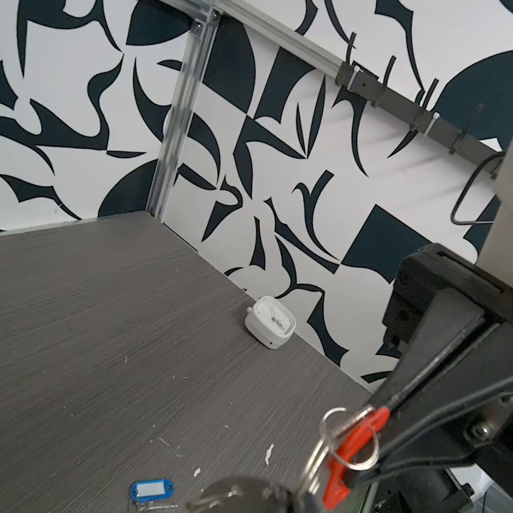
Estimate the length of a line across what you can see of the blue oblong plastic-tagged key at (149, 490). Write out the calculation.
True span ≈ 4.7 cm
Endpoints: (130, 492), (173, 489)
Apparent span = √((173 - 130)² + (492 - 489)²) = 43 px
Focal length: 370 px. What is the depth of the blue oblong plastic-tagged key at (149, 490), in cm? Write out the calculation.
Depth = focal length · true span / apparent span = 370 · 4.7 / 43 = 40.4 cm
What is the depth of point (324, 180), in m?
0.740
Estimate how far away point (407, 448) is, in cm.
14.1
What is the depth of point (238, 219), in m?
0.856
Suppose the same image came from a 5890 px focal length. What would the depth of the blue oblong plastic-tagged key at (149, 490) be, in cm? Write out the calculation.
Depth = focal length · true span / apparent span = 5890 · 4.7 / 43 = 643.8 cm
